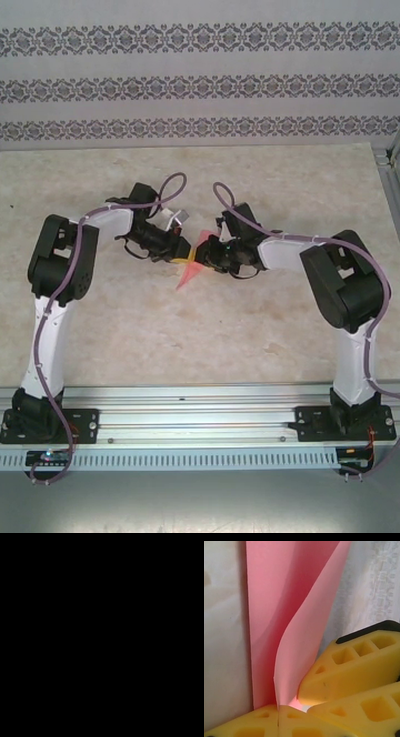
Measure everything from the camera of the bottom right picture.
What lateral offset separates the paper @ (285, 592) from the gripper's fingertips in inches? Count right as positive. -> 0.1
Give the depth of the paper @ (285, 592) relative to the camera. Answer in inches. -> 3.5
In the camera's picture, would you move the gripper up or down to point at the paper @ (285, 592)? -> up
